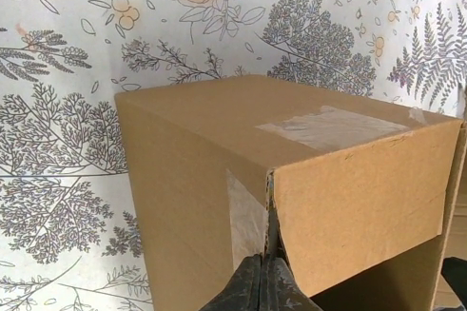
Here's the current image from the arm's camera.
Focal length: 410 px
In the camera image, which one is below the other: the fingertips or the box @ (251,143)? the fingertips
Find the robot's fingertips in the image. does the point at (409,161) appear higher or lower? higher
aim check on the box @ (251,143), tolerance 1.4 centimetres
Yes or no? no
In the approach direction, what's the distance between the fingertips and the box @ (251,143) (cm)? 3.4 centimetres
